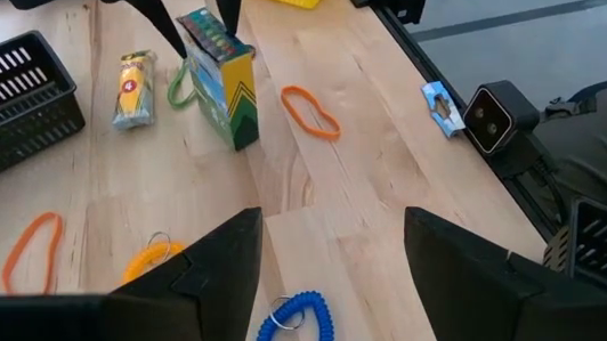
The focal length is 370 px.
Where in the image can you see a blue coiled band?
[293, 330]

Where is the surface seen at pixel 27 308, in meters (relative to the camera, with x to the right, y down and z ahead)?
(-0.026, 0.013, 0.034)

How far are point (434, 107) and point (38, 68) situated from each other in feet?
1.305

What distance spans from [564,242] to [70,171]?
38.4 centimetres

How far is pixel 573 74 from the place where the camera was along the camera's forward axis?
1.513m

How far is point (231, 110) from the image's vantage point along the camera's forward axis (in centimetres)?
29.0

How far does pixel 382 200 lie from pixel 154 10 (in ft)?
0.694

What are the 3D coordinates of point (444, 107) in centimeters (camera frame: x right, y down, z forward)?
(13.3, -5.9, 34.8)

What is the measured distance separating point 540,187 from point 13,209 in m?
0.428

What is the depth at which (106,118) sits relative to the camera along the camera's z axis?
0.360 m

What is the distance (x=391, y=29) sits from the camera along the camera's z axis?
1.399ft

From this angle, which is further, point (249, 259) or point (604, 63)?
point (604, 63)

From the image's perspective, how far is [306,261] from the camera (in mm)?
273

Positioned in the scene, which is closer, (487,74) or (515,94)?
(515,94)

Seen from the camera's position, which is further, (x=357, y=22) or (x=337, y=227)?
(x=357, y=22)

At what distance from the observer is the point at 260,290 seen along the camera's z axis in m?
0.262

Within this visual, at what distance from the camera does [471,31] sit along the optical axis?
5.553ft

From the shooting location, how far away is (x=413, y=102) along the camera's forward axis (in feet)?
1.180
